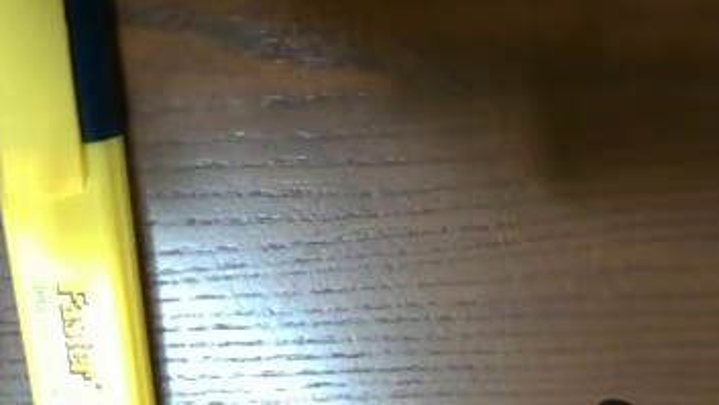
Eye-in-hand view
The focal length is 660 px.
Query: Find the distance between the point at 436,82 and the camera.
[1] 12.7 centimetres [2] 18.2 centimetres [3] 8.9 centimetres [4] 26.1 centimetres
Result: [1] 12.7 centimetres
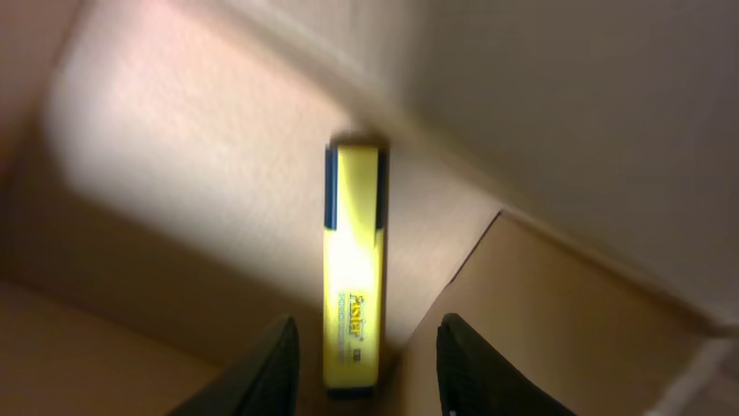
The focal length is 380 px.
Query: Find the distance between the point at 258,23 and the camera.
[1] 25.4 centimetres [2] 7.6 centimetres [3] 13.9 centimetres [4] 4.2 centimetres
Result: [3] 13.9 centimetres
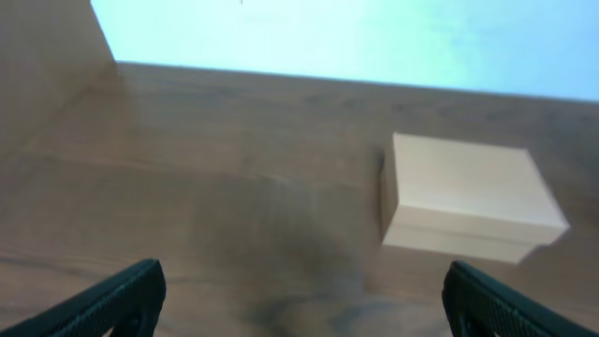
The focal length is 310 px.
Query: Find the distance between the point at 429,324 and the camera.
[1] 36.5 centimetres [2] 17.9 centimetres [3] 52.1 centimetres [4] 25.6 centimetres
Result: [1] 36.5 centimetres
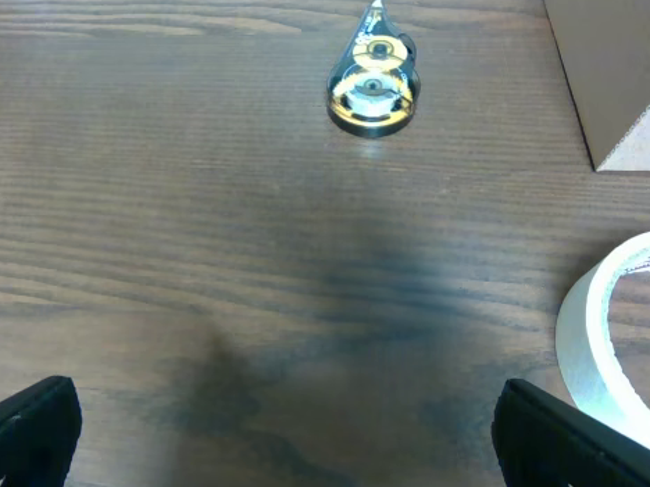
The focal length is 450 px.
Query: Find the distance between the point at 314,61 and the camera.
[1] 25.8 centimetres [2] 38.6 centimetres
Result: [1] 25.8 centimetres
